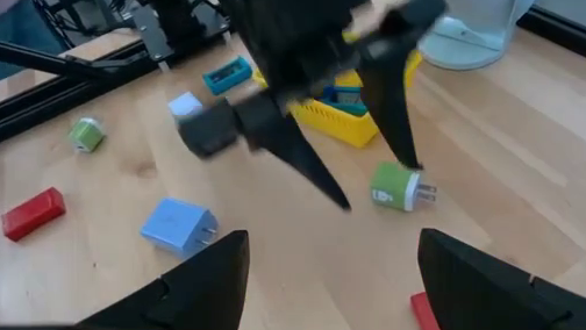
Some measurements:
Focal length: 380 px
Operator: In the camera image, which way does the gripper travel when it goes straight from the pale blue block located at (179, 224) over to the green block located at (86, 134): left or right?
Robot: left
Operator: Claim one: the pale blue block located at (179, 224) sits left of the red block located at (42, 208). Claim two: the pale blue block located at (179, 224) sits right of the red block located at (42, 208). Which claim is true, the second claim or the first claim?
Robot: the second claim
